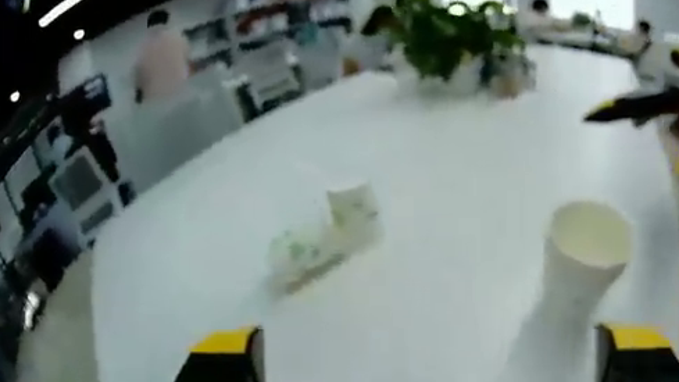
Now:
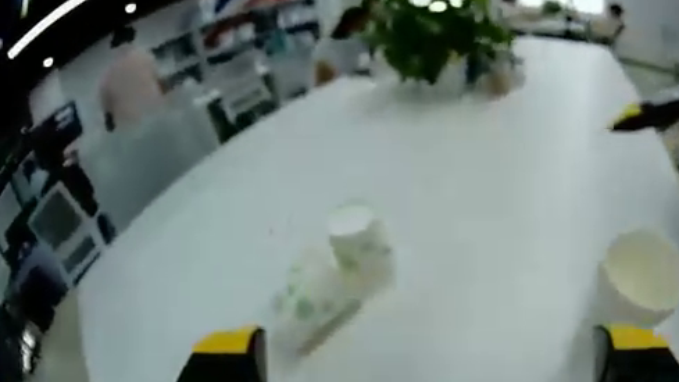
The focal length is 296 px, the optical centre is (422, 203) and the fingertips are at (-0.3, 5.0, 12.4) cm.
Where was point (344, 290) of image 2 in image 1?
[333, 242]
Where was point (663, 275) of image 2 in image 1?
[610, 237]
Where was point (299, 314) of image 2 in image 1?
[290, 255]
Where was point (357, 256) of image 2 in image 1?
[346, 212]
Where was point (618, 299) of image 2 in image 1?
[564, 261]
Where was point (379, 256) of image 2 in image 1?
[367, 218]
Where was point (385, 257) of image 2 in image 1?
[373, 219]
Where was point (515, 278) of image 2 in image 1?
[489, 251]
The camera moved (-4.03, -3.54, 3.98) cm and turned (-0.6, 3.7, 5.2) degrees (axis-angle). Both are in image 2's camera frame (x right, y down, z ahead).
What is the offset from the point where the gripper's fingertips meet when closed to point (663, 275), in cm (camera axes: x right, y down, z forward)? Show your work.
Match in image 1: (610, 237)
Lens distortion: too large to triangulate
Depth by eye ≈ 14.5 cm
Right of the camera ≈ 16.1 cm
Down from the camera ≈ 4.8 cm
Offset = (right, down, depth) − fingertips = (16.1, 4.8, 14.5) − (-0.3, 5.0, 12.4) = (16.4, -0.2, 2.1) cm
Between the fingers? no
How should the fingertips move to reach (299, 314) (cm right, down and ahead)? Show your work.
Match in image 1: (290, 255)
Lens distortion: too large to triangulate
Depth by eye ≈ 23.7 cm
Right of the camera ≈ -11.1 cm
Down from the camera ≈ 10.0 cm
Offset = (right, down, depth) − fingertips = (-11.1, 10.0, 23.7) − (-0.3, 5.0, 12.4) = (-10.8, 5.0, 11.3) cm
Between the fingers? no
